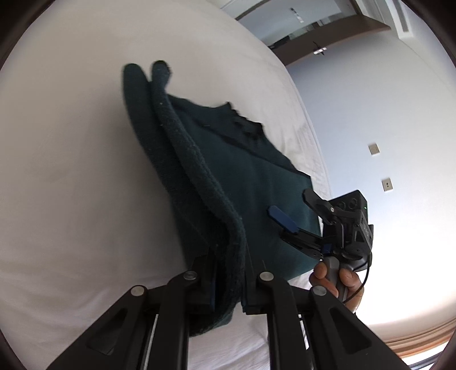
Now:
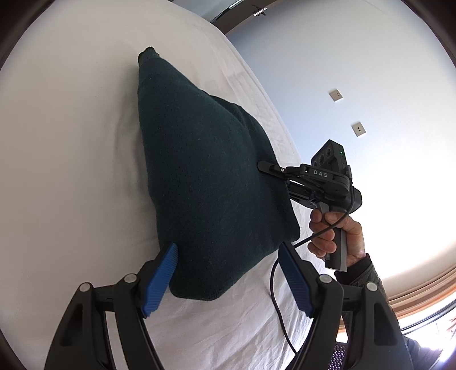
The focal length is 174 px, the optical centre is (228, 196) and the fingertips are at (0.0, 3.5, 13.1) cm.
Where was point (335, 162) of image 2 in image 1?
[358, 217]
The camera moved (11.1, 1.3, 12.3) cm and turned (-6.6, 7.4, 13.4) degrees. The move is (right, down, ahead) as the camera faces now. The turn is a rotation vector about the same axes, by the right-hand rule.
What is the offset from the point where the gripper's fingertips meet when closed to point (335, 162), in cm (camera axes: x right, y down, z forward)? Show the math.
In image 1: (358, 217)
Lens distortion: too large to triangulate
Depth by eye ~ 24.3 cm
Right of the camera ~ 17.6 cm
Down from the camera ~ -5.5 cm
From the fingertips = (right, down, depth) - fingertips = (17.6, -5.5, 24.3) - (0.0, 3.5, 13.1) = (17.6, -9.0, 11.2) cm
Between the fingers? no
